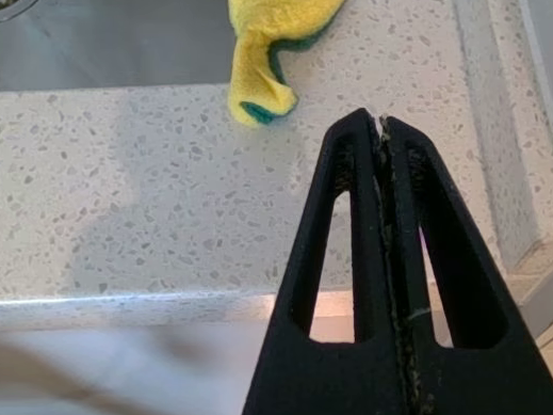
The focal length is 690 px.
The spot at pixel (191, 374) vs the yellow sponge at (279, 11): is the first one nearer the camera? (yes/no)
no

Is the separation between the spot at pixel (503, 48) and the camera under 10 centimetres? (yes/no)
no

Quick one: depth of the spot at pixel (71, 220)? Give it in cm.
Maybe 31.3 centimetres.

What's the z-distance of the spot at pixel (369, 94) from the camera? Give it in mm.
Approximately 334 millimetres.

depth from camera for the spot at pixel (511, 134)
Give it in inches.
The camera is 11.8 inches from the spot at pixel (511, 134).

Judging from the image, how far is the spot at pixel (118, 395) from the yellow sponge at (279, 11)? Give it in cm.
Roughly 27.8 centimetres.

